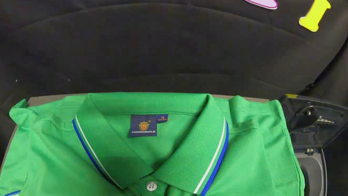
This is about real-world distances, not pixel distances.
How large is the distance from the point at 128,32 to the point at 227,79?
0.493 m

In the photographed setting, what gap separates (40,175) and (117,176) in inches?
3.33

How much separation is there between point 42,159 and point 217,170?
0.186m

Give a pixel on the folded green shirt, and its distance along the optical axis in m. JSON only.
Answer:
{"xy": [55, 186], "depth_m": 0.114}

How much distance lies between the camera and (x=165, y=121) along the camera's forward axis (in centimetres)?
19.5

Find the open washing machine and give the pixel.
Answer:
[314,170]

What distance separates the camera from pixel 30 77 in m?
0.578

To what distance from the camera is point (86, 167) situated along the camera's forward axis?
14.0cm

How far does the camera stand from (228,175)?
15.1 cm

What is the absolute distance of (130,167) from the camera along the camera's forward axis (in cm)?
14.5

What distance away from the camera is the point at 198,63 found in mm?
717

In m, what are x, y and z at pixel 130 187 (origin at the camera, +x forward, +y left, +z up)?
(0.131, 0.039, -0.091)

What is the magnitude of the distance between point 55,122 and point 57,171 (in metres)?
0.075

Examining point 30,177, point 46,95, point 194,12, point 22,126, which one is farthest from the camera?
point 46,95

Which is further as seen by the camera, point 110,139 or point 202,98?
point 202,98

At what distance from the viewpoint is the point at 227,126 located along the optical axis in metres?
0.197

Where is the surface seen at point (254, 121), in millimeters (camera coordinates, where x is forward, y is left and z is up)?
(214, -109, -30)

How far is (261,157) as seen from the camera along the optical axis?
0.565ft

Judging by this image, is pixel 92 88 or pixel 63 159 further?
pixel 92 88
